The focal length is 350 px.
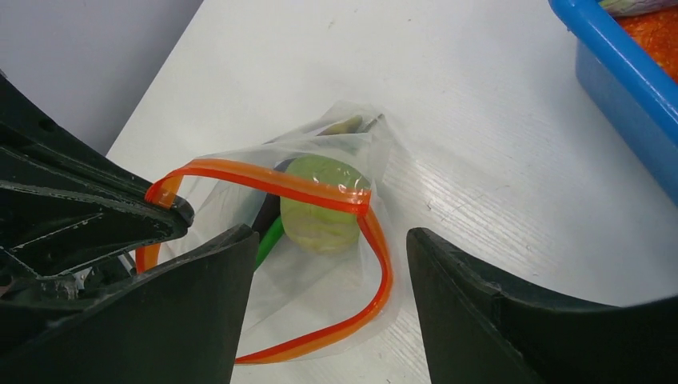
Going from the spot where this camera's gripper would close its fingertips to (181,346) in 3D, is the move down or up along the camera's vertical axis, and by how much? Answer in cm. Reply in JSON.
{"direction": "down", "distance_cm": 1.7}

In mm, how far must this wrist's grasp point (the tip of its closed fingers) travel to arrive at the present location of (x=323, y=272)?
238

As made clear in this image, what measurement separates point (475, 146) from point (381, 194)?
4.08 inches

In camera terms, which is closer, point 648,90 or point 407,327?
point 648,90

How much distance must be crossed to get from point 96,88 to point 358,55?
0.44m

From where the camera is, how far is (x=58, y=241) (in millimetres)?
170

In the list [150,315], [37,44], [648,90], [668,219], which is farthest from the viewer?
[37,44]

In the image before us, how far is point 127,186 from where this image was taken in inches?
6.55

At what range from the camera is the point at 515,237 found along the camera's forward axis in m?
0.30

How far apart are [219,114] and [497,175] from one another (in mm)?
374

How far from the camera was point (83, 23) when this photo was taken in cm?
50.4

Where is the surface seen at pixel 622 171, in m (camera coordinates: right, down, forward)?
(0.236, -0.015, 0.281)

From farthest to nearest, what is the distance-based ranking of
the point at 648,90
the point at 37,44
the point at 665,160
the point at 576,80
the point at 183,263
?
the point at 37,44
the point at 576,80
the point at 665,160
the point at 648,90
the point at 183,263

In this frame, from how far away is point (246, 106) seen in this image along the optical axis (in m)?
0.47

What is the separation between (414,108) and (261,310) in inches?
11.25

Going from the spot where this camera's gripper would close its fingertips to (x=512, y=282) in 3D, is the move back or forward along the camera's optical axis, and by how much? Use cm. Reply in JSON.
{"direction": "back", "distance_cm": 6.6}

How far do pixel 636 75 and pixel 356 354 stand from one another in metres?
0.31

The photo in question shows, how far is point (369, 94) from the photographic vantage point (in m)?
0.40

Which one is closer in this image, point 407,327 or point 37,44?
point 407,327

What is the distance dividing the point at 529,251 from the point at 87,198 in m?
0.32

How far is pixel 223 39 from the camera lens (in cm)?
52.4

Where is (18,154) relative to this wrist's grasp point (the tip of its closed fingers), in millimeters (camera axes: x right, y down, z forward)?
(-139, -34, 3)

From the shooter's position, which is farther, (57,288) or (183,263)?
(57,288)

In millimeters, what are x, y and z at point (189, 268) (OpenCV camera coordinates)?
(-39, 21, 92)

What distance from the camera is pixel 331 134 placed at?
394 mm

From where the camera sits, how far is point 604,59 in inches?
7.77

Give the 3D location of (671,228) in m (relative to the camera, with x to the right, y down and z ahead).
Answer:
(0.256, 0.029, 0.261)
